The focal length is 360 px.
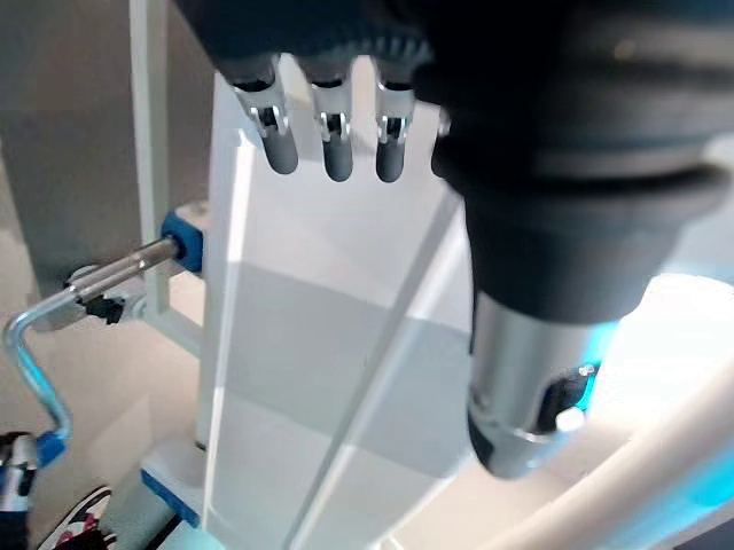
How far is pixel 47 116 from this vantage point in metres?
0.453

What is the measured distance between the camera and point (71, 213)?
52.3cm

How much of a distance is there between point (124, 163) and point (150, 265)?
13.55 inches

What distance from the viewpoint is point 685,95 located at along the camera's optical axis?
0.044m

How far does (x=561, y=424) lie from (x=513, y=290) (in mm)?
37

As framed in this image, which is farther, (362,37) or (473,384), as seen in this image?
(473,384)

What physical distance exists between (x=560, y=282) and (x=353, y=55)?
0.058 meters

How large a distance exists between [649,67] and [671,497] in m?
0.203

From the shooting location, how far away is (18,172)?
0.455m

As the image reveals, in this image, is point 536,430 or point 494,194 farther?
point 536,430

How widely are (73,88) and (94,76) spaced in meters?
0.032

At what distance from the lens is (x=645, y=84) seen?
4.4 cm

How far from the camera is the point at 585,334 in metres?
0.066

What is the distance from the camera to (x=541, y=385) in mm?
75

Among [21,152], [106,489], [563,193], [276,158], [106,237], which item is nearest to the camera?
[563,193]

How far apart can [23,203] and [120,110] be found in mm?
181

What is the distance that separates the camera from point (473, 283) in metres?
0.075

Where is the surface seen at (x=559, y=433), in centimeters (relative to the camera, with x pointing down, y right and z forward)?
(3.2, 4.3, 8.2)

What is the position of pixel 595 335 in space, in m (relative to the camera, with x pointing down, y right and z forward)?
(0.008, 0.041, 0.066)

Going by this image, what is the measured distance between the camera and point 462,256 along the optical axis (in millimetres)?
163

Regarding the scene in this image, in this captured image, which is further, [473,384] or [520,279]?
[473,384]

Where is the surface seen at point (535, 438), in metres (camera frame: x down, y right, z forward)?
(0.034, 0.038, 0.084)

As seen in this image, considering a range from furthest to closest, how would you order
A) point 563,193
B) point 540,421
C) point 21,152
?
point 21,152, point 540,421, point 563,193
